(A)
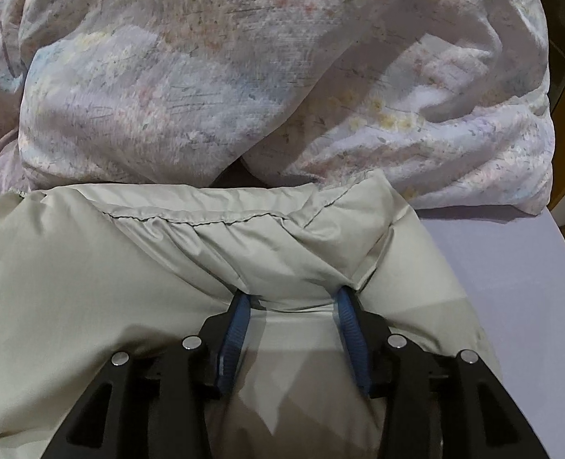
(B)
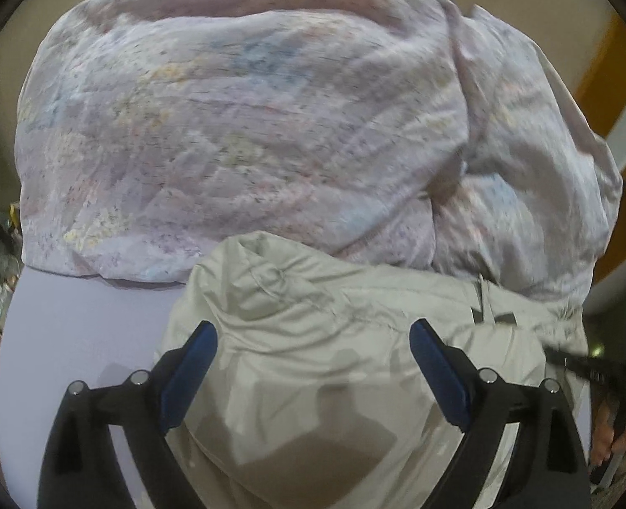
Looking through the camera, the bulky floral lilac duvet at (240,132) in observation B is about 172 mm away.
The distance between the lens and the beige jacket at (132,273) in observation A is 98 mm.
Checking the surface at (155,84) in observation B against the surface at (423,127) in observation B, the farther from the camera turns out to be the surface at (423,127) in observation B.
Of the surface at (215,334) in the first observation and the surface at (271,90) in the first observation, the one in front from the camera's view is the surface at (215,334) in the first observation.
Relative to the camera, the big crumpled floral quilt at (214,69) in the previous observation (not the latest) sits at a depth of 111 mm.
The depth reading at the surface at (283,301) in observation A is 119 mm.
